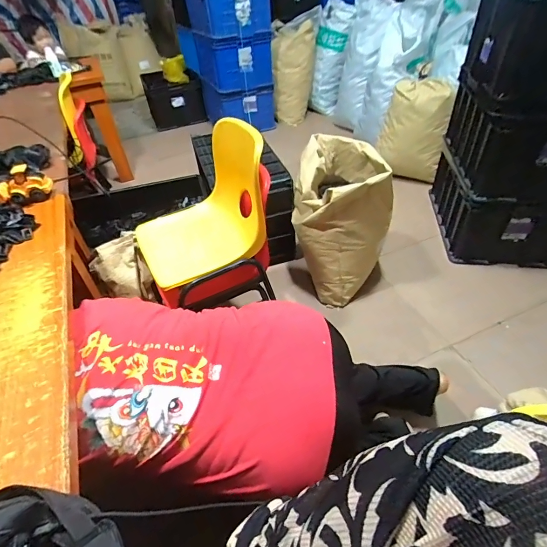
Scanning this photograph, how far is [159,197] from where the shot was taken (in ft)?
5.603

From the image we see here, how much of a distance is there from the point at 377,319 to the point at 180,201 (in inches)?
40.30

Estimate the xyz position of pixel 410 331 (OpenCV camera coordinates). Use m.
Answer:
(0.511, 0.217, 1.362)

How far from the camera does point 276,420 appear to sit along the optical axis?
0.609 meters

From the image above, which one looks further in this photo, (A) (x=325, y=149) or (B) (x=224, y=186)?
(A) (x=325, y=149)

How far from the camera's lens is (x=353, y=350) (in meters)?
1.439

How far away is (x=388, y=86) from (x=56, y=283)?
2.023 m

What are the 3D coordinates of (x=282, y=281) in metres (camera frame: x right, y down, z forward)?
(0.037, 0.035, 1.582)

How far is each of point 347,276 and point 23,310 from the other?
41.62 inches

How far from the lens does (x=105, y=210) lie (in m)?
1.720

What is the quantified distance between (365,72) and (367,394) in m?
2.104

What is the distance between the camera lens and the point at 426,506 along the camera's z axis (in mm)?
161

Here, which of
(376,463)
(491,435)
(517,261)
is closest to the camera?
(491,435)

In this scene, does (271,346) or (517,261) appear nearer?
(271,346)

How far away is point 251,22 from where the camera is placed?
2.384 meters

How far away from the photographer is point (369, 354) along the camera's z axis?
1417mm

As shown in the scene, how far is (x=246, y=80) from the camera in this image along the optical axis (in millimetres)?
2614

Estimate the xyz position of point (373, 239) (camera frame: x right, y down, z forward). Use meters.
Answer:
(0.372, -0.127, 1.352)

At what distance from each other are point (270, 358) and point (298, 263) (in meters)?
0.971

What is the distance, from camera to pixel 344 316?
146.3cm

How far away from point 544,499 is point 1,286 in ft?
2.885

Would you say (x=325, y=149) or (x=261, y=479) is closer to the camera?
(x=261, y=479)

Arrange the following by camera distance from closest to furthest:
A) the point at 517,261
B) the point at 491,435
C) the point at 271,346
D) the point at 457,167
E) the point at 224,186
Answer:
the point at 491,435
the point at 271,346
the point at 224,186
the point at 457,167
the point at 517,261
